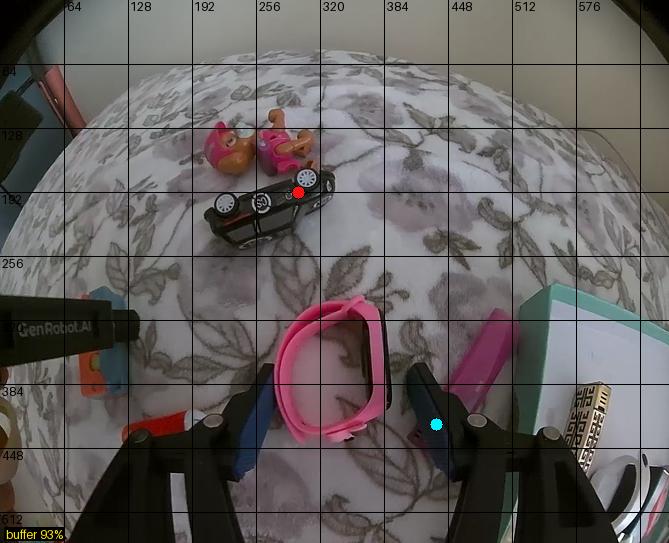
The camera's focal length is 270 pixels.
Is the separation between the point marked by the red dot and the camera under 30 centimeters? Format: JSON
{"answer": true}

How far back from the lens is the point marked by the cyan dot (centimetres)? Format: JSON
{"answer_cm": 7.1}

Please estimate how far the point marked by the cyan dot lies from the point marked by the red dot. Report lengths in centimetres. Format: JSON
{"answer_cm": 11.8}

